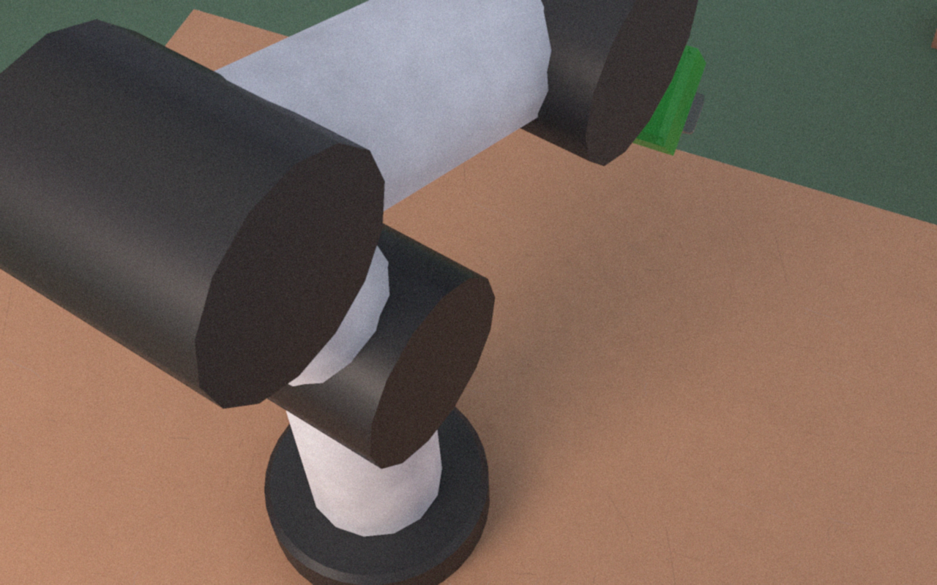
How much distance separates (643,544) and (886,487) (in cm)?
15.0

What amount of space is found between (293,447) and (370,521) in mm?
78

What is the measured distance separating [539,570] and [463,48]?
0.355 metres

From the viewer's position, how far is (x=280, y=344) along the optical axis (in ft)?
1.438

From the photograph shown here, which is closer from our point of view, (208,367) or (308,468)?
(208,367)

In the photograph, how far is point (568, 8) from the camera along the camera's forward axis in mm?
519

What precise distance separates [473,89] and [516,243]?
0.380m

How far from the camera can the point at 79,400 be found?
0.810 meters

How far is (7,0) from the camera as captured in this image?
195.1 centimetres

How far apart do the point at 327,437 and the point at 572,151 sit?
18.7cm

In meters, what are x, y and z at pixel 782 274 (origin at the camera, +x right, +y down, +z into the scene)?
(0.209, -0.012, 0.845)

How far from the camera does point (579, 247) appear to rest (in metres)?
0.865

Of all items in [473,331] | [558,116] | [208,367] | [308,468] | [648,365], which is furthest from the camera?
[648,365]

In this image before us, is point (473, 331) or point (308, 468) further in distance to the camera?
point (308, 468)

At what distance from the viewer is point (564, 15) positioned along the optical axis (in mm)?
519

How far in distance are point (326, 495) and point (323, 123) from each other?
29.4cm

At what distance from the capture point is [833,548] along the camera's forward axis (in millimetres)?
734

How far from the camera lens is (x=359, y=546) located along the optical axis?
708 millimetres

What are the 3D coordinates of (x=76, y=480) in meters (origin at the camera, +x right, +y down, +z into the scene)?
(-0.241, 0.115, 0.778)

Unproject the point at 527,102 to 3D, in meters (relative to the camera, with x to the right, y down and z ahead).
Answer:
(0.024, -0.079, 0.523)

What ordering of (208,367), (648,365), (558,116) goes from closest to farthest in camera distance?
(208,367) → (558,116) → (648,365)

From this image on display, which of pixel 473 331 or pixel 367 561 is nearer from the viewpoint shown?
pixel 473 331

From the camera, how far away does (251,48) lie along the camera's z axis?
986 millimetres
